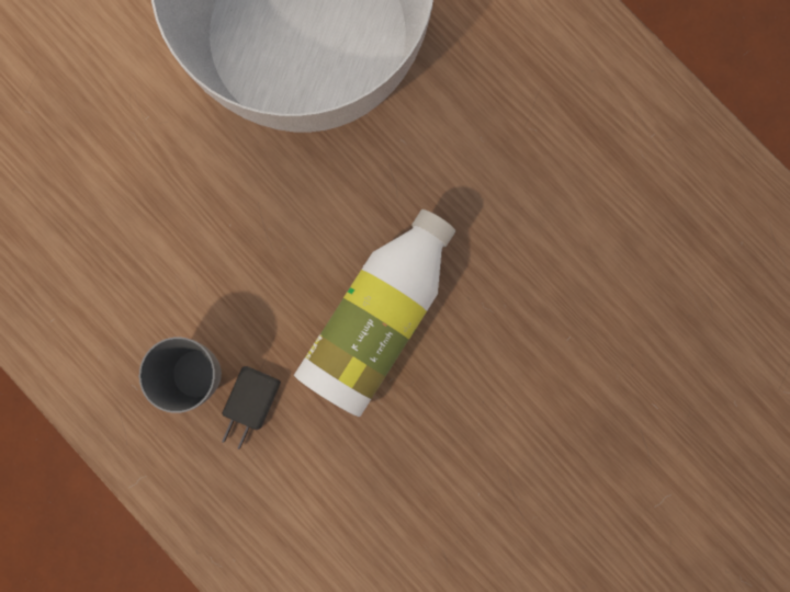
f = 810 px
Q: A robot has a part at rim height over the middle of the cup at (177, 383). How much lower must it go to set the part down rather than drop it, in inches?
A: 2.2
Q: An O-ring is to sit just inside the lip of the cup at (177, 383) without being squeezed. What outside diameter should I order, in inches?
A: 2.0
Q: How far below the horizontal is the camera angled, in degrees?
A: 85
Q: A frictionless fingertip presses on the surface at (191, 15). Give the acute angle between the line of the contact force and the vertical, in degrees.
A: 74
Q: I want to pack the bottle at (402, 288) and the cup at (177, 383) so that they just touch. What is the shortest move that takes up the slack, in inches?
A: 2.1
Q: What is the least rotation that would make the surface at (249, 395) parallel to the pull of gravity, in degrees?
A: 90
